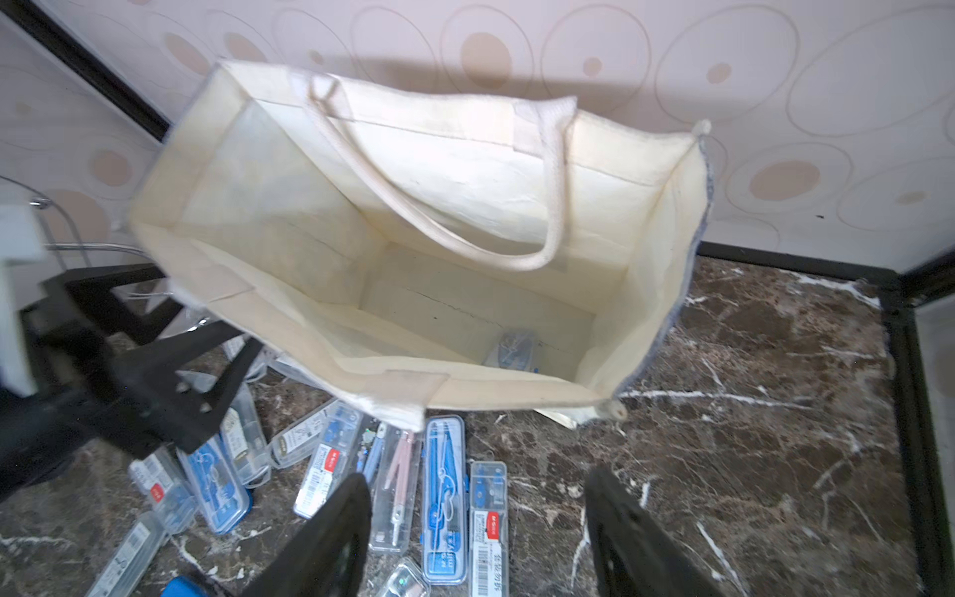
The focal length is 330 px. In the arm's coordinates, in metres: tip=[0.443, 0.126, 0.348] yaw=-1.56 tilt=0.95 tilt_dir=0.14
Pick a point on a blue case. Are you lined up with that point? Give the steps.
Blue case: at (445, 481)
Where the gripper would land, going straight down: (525, 481)
Error right in the image ~ -0.091 m
Error up in the image ~ -0.001 m
Image right, in the arm's axes = (cos(yaw), sin(yaw)) = (cos(-1.56), sin(-1.56)) = (0.011, -1.000)
Image up, in the arm's axes = (-sin(yaw), cos(yaw)) = (1.000, 0.011)
Move = error right * image right + error up * image up = -0.091 * (0.011, -1.000) + (-0.001) * (1.000, 0.011) = (-0.002, 0.091) m
New position = tip + move = (0.443, 0.126) + (-0.002, 0.091) = (0.441, 0.217) m
Distance to move = sqrt((-0.002)**2 + 0.091**2) = 0.091 m
Lined up (within 0.02 m)? 0.091 >= 0.02, so no
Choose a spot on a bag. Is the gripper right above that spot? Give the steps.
Bag: at (343, 272)
Where the gripper would land, going straight down: (525, 481)
Error right in the image ~ -0.225 m
Error up in the image ~ 0.228 m
Image right, in the arm's axes = (cos(yaw), sin(yaw)) = (cos(-1.56), sin(-1.56)) = (0.011, -1.000)
Image up, in the arm's axes = (-sin(yaw), cos(yaw)) = (1.000, 0.011)
Move = error right * image right + error up * image up = -0.225 * (0.011, -1.000) + 0.228 * (1.000, 0.011) = (0.226, 0.228) m
New position = tip + move = (0.443, 0.126) + (0.226, 0.228) = (0.669, 0.354) m
Distance to move = sqrt(0.226**2 + 0.228**2) = 0.321 m
Lined up (within 0.02 m)? 0.321 >= 0.02, so no
